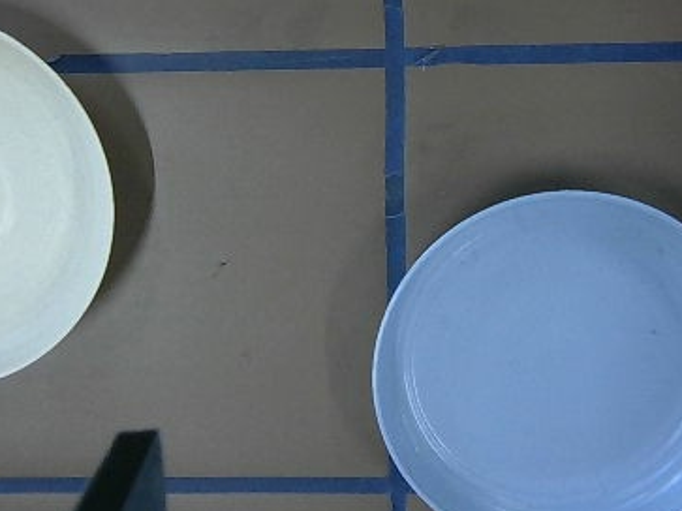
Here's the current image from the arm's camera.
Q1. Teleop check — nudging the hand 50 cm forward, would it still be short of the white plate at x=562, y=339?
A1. Nope.

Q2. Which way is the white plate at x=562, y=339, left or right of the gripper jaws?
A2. right

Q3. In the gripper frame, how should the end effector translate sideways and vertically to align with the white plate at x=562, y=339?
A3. Right by 9.7 cm, down by 8.9 cm.

